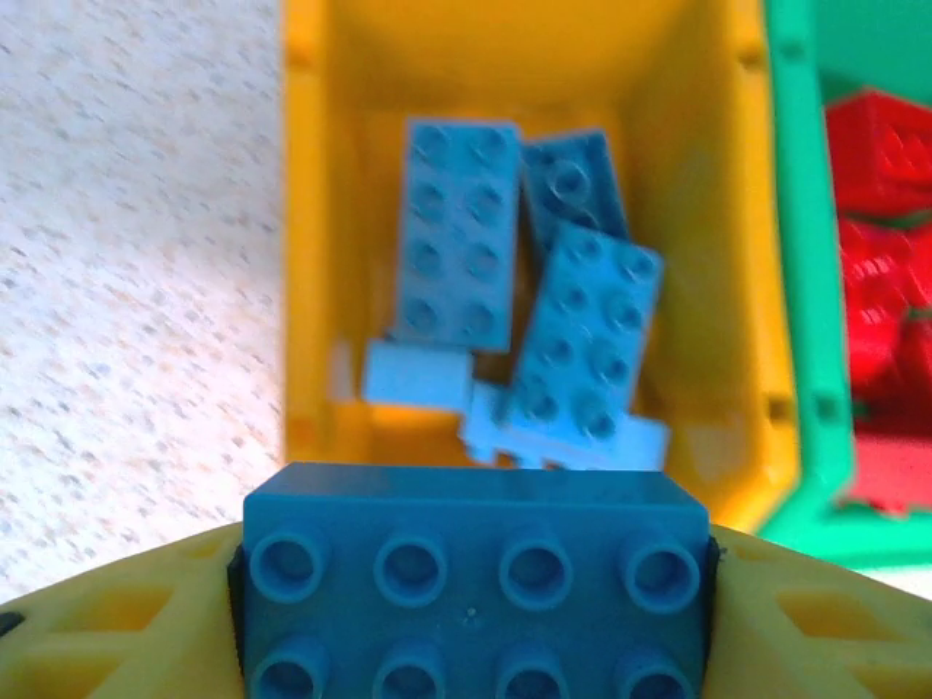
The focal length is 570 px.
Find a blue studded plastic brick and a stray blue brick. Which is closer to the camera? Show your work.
Blue studded plastic brick: pixel (425, 583), depth ≈ 7.1 cm
Stray blue brick: pixel (405, 374), depth ≈ 17.3 cm
Depths: 7.1 < 17.3
Closer to the camera: blue studded plastic brick
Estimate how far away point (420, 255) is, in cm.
16.0
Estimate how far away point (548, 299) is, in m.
0.162
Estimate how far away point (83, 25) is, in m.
0.211
